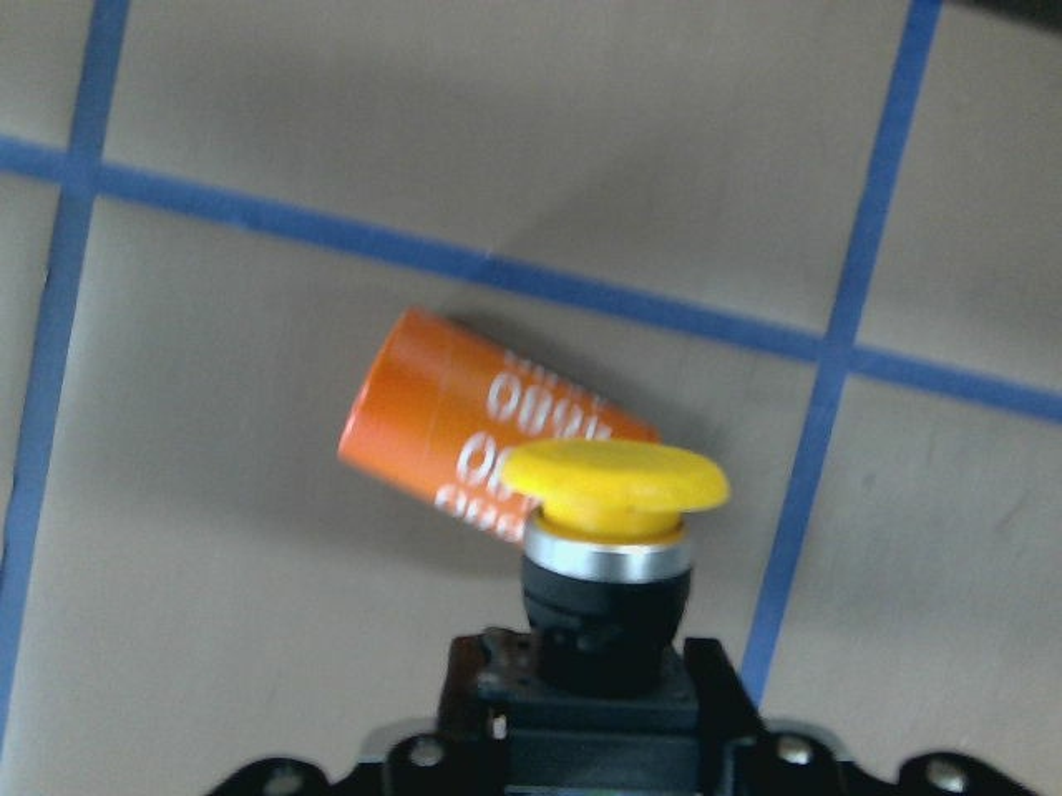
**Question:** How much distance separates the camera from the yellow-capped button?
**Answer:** Roughly 13.5 cm.

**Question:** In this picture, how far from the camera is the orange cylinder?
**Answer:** Roughly 19.9 cm.

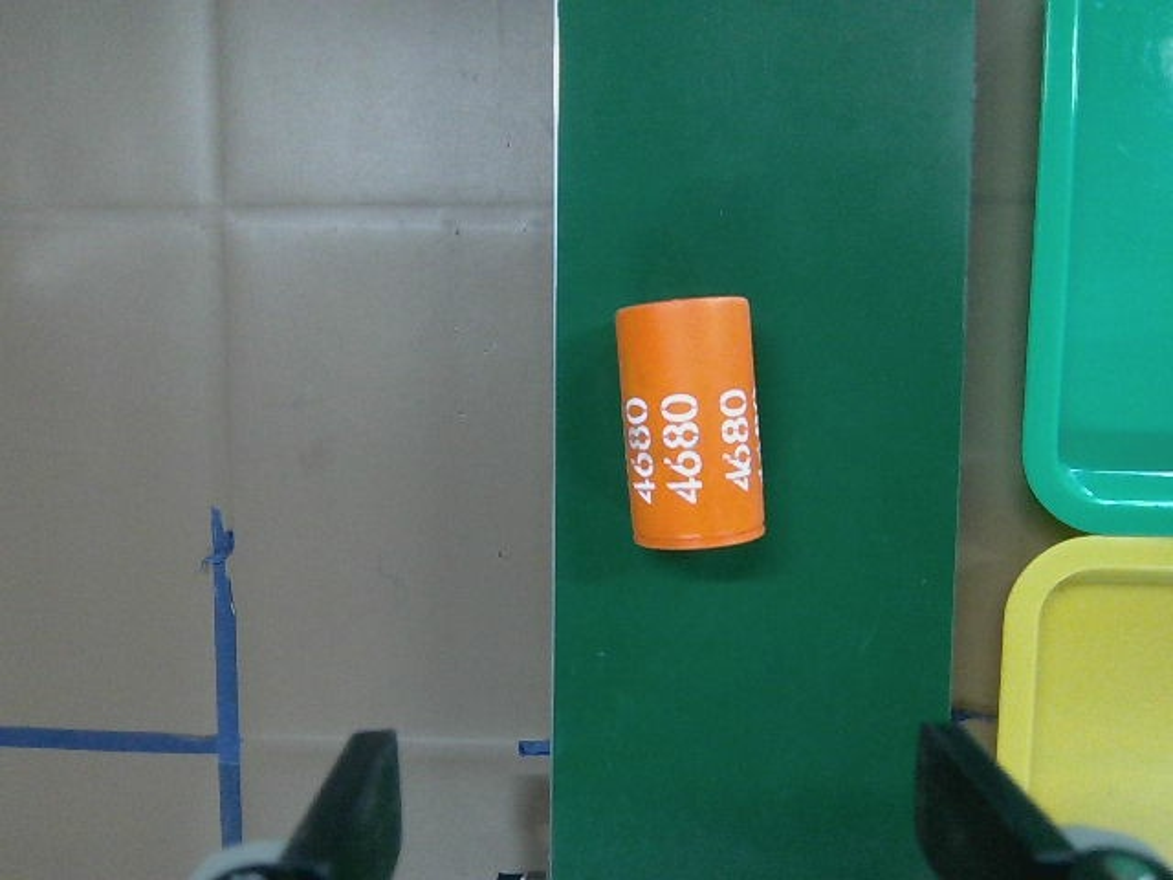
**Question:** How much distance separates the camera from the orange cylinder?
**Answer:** Roughly 27.4 cm.

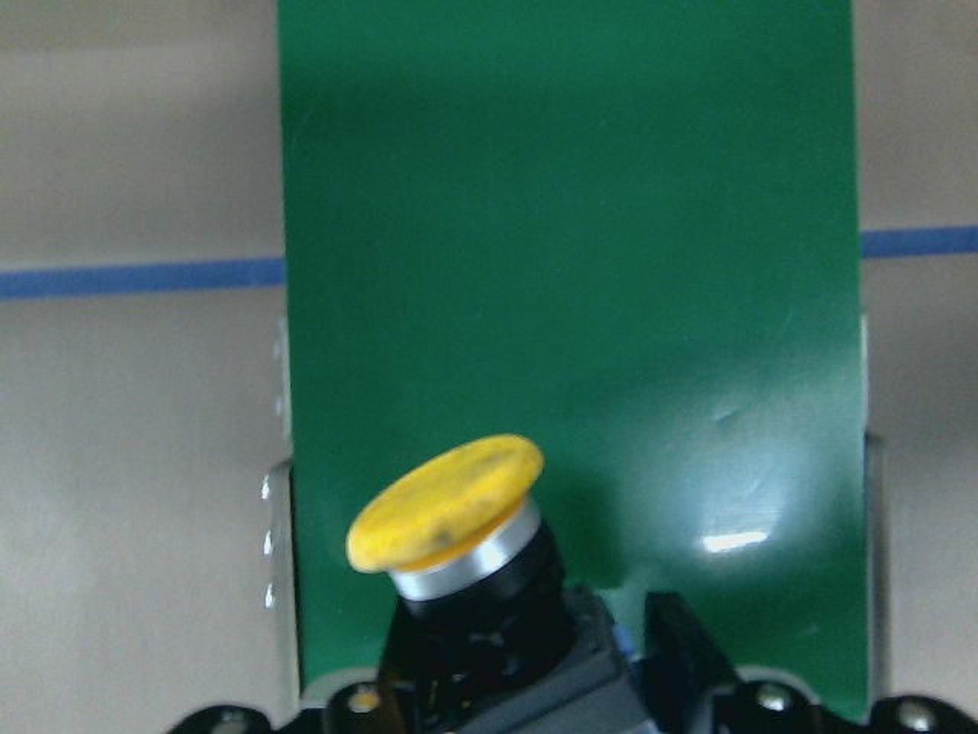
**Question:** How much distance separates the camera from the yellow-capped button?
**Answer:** Roughly 13.2 cm.

